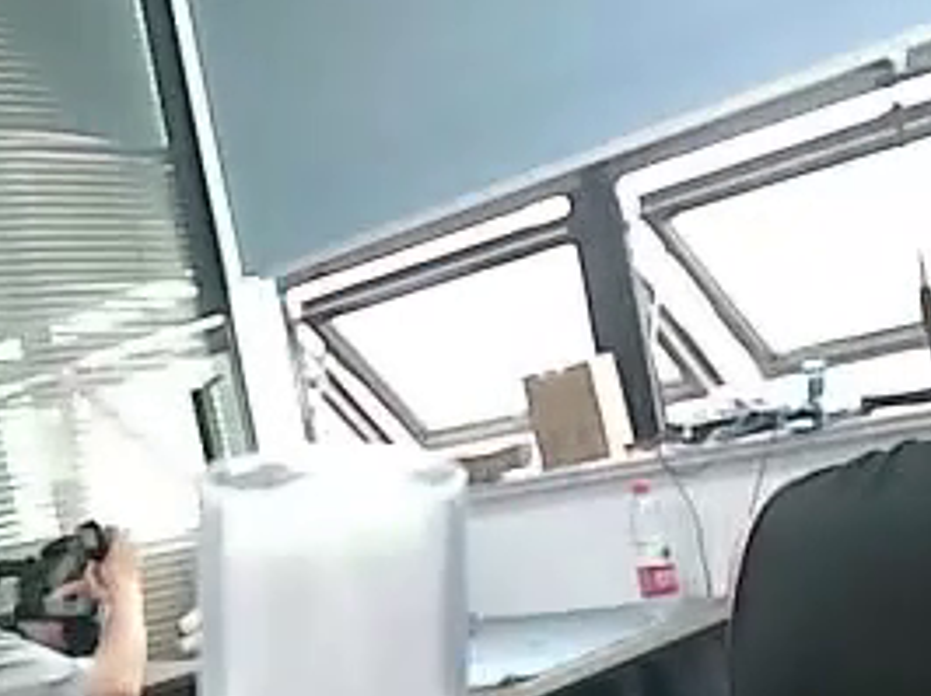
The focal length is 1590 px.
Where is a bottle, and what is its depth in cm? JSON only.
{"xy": [645, 522], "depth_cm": 265.2}
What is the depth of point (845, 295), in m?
2.870
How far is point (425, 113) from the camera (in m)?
3.237
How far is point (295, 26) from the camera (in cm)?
344.4
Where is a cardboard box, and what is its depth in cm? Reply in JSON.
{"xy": [575, 407], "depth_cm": 300.5}
